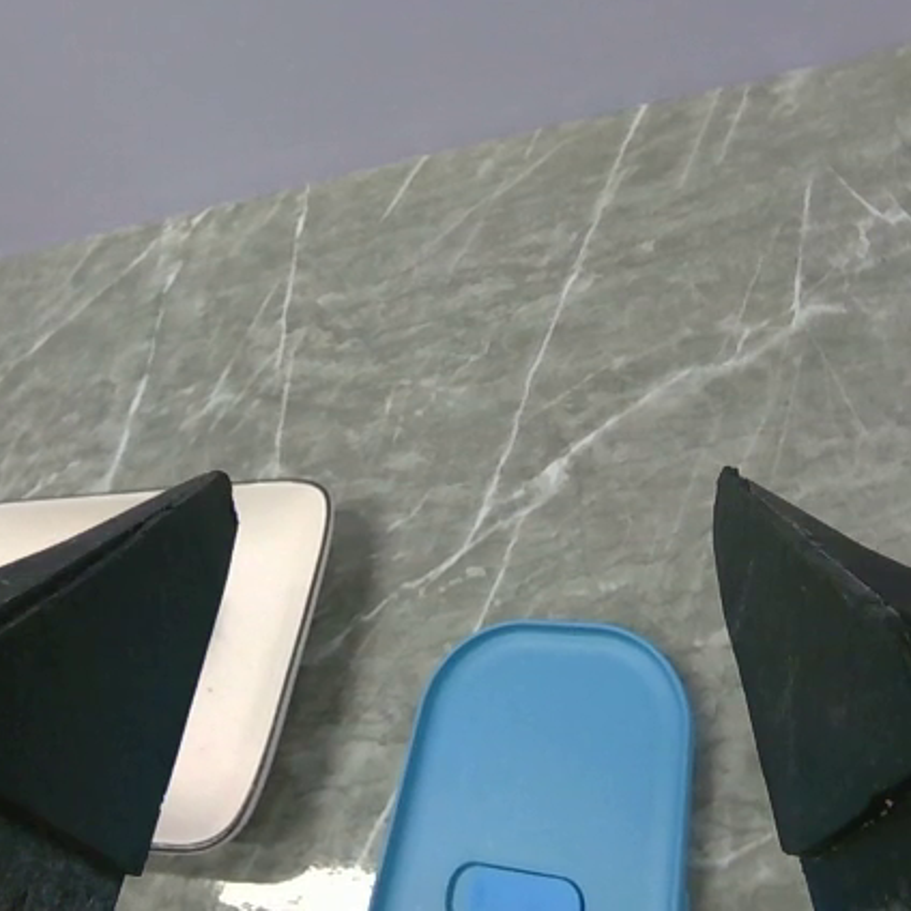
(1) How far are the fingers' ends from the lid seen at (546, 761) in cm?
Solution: 18.3
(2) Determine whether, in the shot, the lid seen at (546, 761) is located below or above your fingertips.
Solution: below
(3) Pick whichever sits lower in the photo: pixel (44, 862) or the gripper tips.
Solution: pixel (44, 862)
